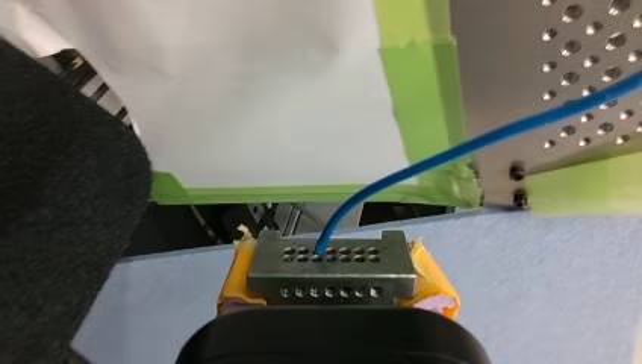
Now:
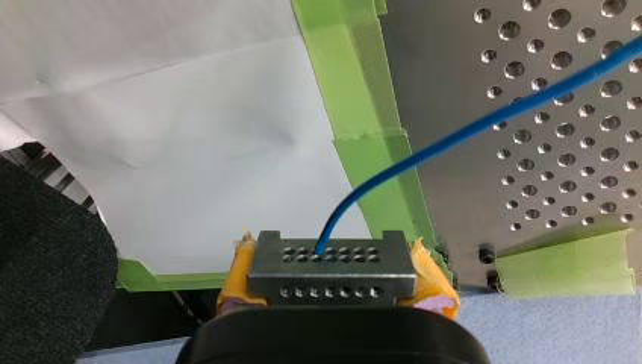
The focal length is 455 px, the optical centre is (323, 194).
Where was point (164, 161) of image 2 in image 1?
[202, 70]
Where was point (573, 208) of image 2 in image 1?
[609, 125]
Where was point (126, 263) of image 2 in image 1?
[158, 175]
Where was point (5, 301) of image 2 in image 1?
[49, 202]
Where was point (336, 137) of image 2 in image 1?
[382, 44]
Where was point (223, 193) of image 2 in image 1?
[260, 104]
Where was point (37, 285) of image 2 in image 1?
[78, 190]
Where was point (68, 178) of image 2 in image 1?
[104, 87]
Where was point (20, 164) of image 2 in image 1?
[57, 72]
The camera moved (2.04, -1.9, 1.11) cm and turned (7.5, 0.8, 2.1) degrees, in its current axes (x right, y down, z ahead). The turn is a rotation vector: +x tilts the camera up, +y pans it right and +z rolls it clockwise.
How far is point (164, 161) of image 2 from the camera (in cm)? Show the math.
In image 1: (202, 70)
Lens distortion: small
With the camera's turn undone = (202, 70) rotated by (-7.5, -0.8, -2.1) degrees = (195, 136)
Shift in x = 195 − 164 = 31 px
Pixels from centre = 195 − 323 = -128 px
Depth = (focal length × move right − pixels from centre × move ahead) / shift = (455 × 2.04 − (-128) × 1.11) / 31 = (928.2 − (-142.08)) / 31 = 1070.28 / 31 = 34.5 cm
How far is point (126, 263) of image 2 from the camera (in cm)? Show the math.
In image 1: (158, 175)
Lens distortion: small
With the camera's turn undone = (158, 175) rotated by (-7.5, -0.8, -2.1) degrees = (151, 241)
Shift in x = 151 − 126 = 25 px
Pixels from centre = 151 − 323 = -172 px
Depth = (focal length × move right − pixels from centre × move ahead) / shift = (455 × 2.04 − (-172) × 1.11) / 25 = (928.2 − (-190.92)) / 25 = 1119.12 / 25 = 44.8 cm
